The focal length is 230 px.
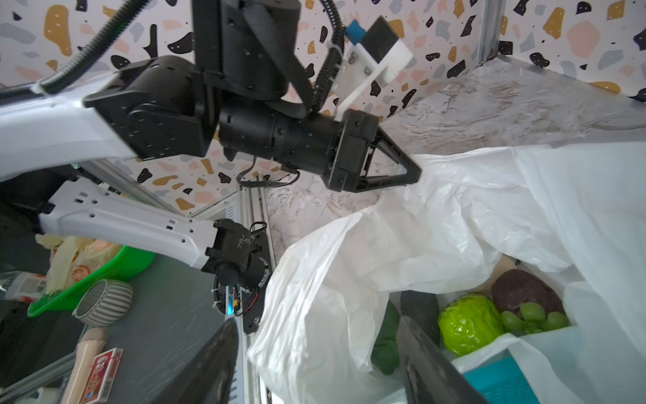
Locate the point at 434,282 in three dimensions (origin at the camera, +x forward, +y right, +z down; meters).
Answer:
(0.235, 0.121, 0.080)

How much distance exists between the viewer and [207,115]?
0.609 feet

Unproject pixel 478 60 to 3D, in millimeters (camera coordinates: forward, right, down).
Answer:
(652, 463, -376)

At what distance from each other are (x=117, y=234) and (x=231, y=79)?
28.3 cm

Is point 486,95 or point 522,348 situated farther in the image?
point 486,95

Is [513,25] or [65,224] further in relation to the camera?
[513,25]

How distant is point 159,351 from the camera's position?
0.473 metres

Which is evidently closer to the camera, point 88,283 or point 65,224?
point 65,224

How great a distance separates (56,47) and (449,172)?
68.4 centimetres

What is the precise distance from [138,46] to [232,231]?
0.396 meters

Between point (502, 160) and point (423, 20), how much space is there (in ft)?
1.767

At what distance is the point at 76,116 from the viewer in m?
0.173

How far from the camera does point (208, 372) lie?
0.068 m

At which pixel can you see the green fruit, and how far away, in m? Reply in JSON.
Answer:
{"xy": [468, 325], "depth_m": 0.256}

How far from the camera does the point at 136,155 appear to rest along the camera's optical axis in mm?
199

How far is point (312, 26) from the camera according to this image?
50.6 cm

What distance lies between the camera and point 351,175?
202 millimetres

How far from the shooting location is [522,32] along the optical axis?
0.542 metres
